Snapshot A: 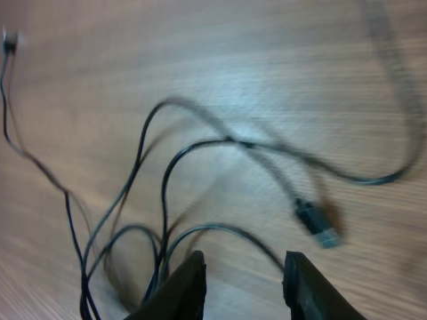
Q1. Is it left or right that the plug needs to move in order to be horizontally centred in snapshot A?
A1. Left.

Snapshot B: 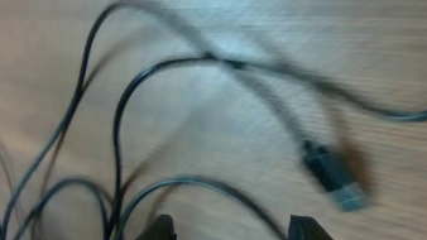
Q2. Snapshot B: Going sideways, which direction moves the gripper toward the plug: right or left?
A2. Right.

